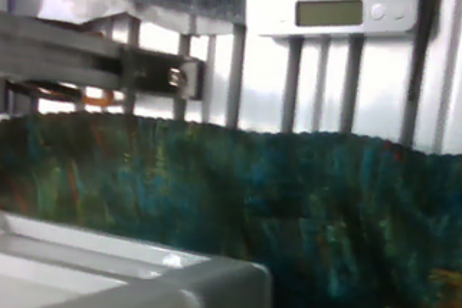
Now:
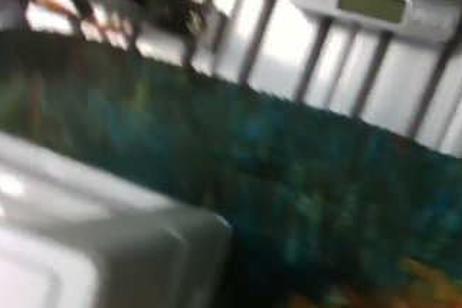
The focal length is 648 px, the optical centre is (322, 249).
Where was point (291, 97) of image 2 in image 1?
[281, 128]
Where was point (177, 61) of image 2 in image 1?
[172, 118]
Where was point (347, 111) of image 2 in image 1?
[338, 127]
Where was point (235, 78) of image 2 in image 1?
[225, 123]
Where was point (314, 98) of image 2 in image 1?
[302, 124]
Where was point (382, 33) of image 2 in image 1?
[352, 39]
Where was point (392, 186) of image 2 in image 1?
[401, 193]
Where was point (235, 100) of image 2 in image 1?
[234, 144]
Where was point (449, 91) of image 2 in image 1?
[439, 80]
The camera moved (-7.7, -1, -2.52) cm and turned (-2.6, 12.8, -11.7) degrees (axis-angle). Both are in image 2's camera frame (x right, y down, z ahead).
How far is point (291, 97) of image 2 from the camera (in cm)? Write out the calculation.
Match in image 1: (281, 128)
Lens distortion: small
Corrected for the turn = (281, 128) rotated by (2.6, -12.8, 11.7) degrees = (161, 71)
Parallax in x = 161 - 291 = -130 px
Pixels from centre = 161 - 322 = -161 px
Depth = (focal length * move right - pixels from centre * move ahead) / parallax = (648 * (-7.7) - (-161) * (-2.52)) / (-130) = (-4989.6 - 405.72) / (-130) = -5395.32 / (-130) = 41.5 cm
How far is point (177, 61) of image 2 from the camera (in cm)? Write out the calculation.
Match in image 1: (172, 118)
Lens distortion: small
Corrected for the turn = (172, 118) rotated by (2.6, -12.8, 11.7) degrees = (43, 30)
Parallax in x = 43 - 177 = -134 px
Pixels from centre = 43 - 322 = -279 px
Depth = (focal length * move right - pixels from centre * move ahead) / parallax = (648 * (-7.7) - (-279) * (-2.52)) / (-134) = (-4989.6 - 703.08) / (-134) = -5692.68 / (-134) = 42.5 cm
